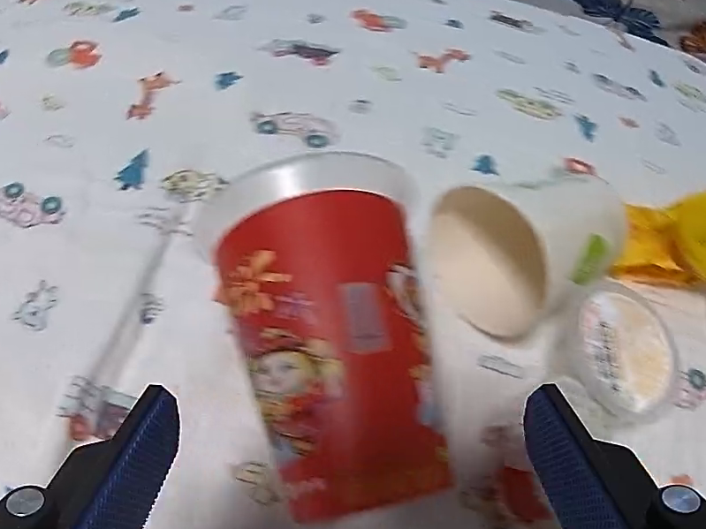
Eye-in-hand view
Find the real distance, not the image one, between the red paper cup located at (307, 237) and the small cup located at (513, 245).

10.5 cm

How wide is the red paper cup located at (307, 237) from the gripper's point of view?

6.2 cm

